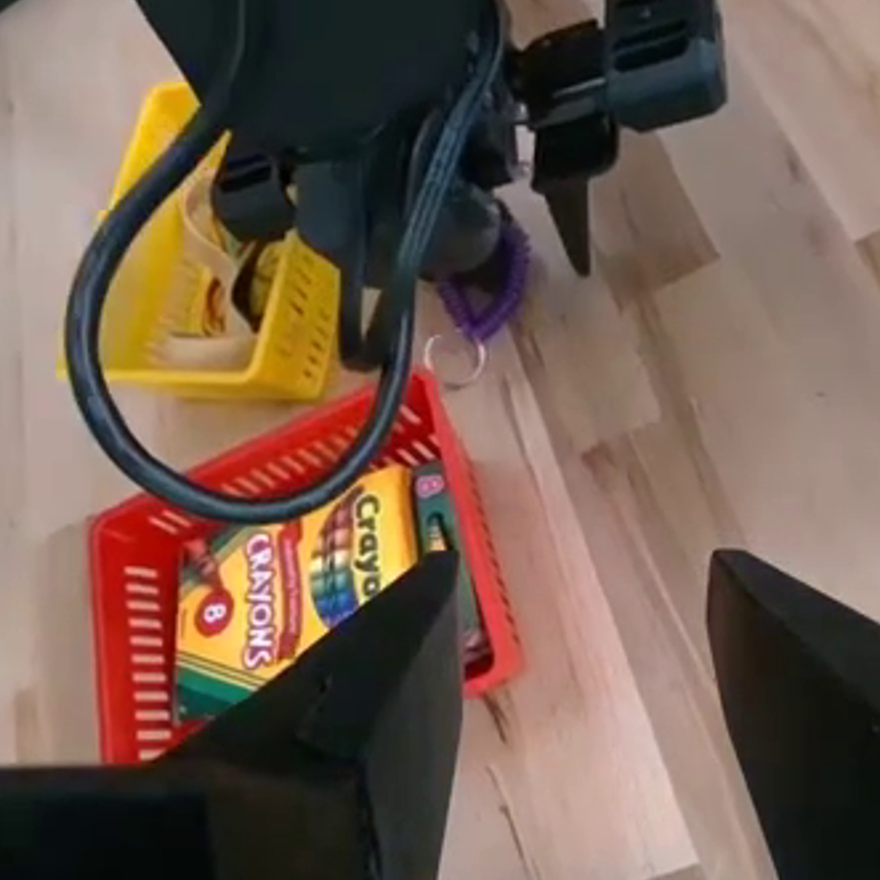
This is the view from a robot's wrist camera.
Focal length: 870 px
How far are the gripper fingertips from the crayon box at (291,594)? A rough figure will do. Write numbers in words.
twenty-two centimetres
